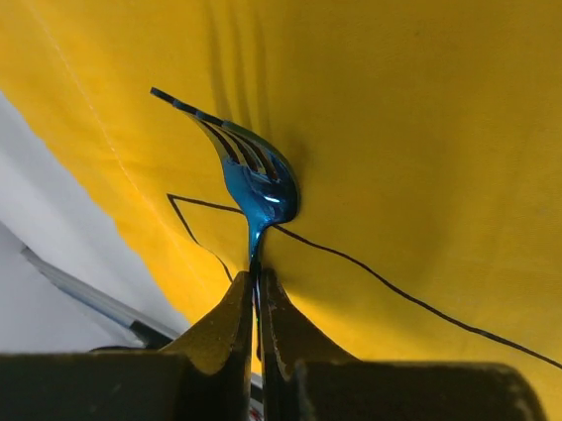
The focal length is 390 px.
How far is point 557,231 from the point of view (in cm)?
6.8

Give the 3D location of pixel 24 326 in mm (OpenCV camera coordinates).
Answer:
(-359, 162, 521)

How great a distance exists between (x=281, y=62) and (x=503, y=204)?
4.7 centimetres

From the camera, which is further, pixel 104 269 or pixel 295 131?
pixel 104 269

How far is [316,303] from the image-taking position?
0.455ft

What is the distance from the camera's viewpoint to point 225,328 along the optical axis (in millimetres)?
87

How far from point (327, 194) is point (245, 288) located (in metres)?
0.043

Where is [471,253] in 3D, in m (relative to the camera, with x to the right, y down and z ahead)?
(0.040, 0.009, 0.082)

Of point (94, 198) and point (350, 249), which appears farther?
point (94, 198)

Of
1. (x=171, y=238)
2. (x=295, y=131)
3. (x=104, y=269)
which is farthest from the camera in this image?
(x=104, y=269)

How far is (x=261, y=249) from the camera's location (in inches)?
4.95

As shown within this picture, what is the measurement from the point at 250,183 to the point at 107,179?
3.21 inches

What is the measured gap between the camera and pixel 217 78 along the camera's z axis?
0.082 metres

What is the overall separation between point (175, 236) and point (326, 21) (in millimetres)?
116

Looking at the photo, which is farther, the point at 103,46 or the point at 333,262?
the point at 333,262

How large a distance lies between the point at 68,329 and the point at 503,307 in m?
0.646

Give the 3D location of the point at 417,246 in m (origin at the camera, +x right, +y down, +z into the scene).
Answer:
(0.031, 0.008, 0.089)

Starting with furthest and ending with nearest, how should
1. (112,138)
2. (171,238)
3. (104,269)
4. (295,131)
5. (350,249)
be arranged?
(104,269)
(171,238)
(112,138)
(350,249)
(295,131)

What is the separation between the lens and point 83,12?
0.087 metres

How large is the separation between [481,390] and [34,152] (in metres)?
0.199

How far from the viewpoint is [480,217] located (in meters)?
0.074

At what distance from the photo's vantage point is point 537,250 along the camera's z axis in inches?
2.89

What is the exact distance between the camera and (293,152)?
8.7cm
